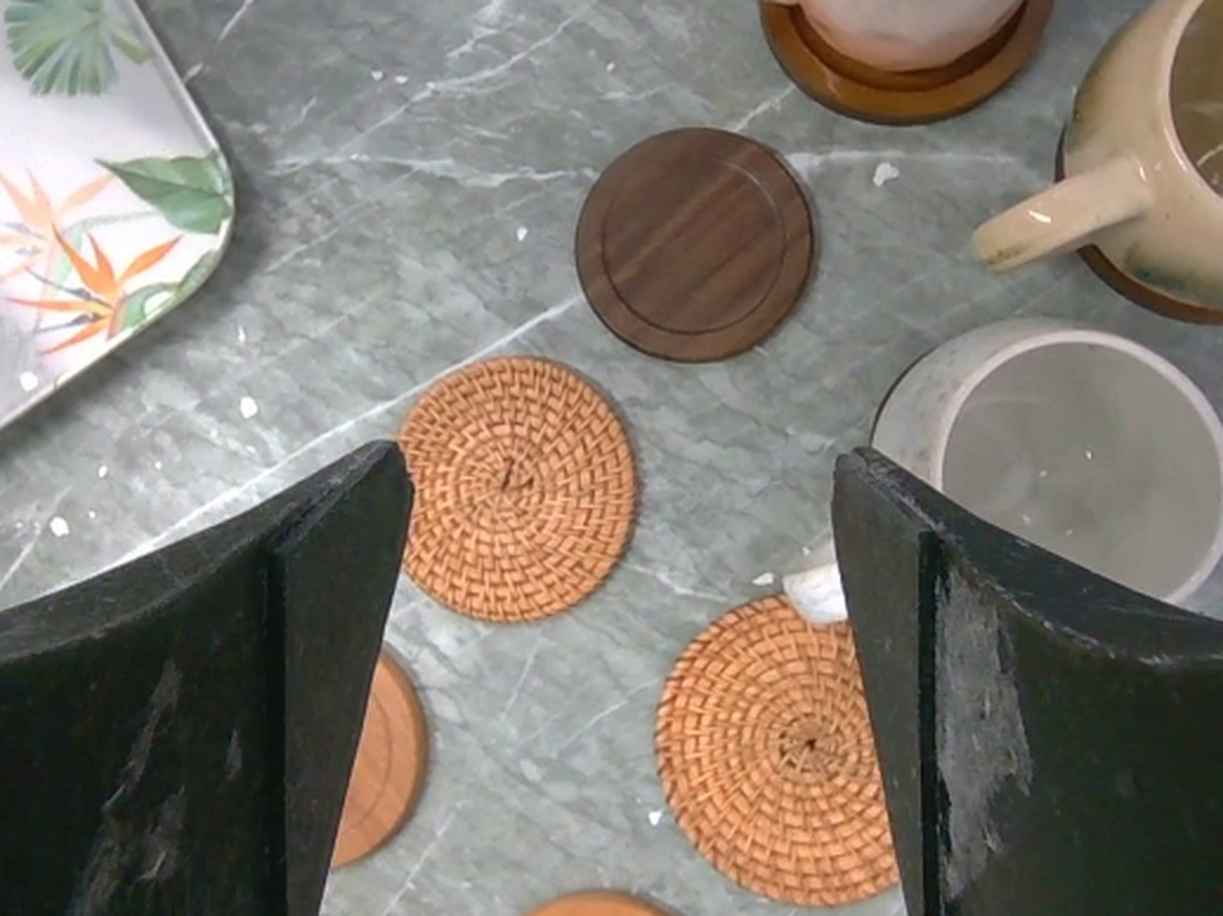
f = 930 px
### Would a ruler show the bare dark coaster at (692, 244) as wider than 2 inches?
Yes

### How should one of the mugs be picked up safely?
Grip it gently and keep it upright.

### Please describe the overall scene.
Several round coasters, some woven and some wooden, lie on a grey marbled surface. Mugs stand along the right side and top, and part of a tray decorated with leaves and orange flowers is visible at the upper left. Two dark gripper fingers extend into view from the lower corners.

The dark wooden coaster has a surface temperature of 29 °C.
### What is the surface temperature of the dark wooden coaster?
29 °C

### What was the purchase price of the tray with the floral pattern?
The photo cannot show its price.

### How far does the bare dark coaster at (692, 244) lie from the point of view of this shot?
The bare dark coaster at (692, 244) sits about 13.8 inches away.

